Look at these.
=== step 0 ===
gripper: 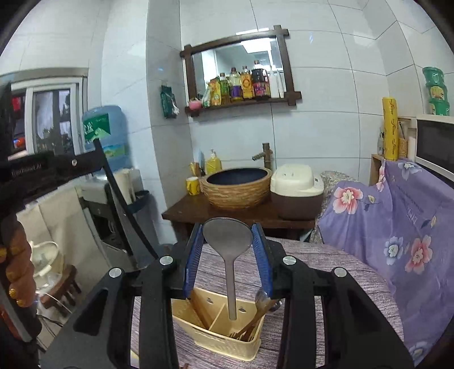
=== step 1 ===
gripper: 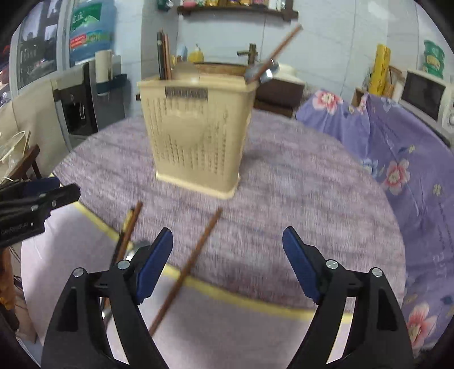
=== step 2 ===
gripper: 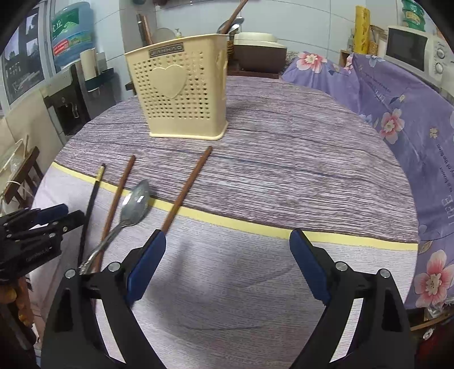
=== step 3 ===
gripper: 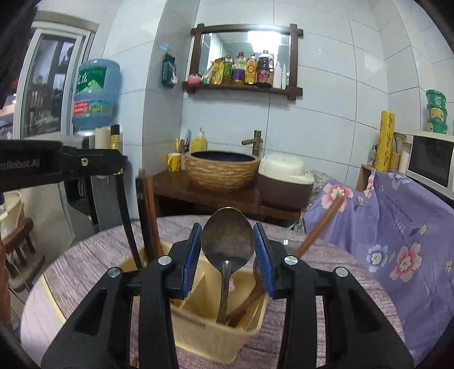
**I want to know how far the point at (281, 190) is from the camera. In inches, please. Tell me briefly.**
Maybe 24.4 inches.

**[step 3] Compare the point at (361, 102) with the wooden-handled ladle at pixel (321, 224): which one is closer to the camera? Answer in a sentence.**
The wooden-handled ladle at pixel (321, 224) sits closer.

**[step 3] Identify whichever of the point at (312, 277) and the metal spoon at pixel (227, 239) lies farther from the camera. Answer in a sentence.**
It's the metal spoon at pixel (227, 239).

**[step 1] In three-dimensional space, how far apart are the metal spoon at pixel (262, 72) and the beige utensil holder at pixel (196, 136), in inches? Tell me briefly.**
Looks like 4.3 inches.

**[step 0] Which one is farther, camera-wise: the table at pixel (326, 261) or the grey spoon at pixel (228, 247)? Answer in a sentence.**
That's the table.

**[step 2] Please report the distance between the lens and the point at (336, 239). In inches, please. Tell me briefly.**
Depth: 5.4 inches.

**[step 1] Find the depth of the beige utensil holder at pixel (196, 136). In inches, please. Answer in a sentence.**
It's 7.8 inches away.

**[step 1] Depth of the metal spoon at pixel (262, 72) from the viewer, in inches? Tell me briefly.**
Roughly 6.7 inches.

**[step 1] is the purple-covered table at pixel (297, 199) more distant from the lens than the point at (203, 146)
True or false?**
true

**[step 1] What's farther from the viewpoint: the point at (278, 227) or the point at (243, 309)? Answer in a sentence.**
The point at (278, 227) is further.

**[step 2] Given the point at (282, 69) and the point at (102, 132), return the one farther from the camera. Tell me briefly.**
The point at (282, 69), by depth.

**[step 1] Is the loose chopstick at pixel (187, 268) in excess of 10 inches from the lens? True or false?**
false

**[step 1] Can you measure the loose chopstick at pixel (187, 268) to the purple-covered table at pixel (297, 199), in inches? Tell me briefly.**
About 7.5 inches.

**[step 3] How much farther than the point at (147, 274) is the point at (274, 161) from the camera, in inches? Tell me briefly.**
22.1 inches, approximately.

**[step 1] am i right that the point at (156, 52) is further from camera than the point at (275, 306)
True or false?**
true

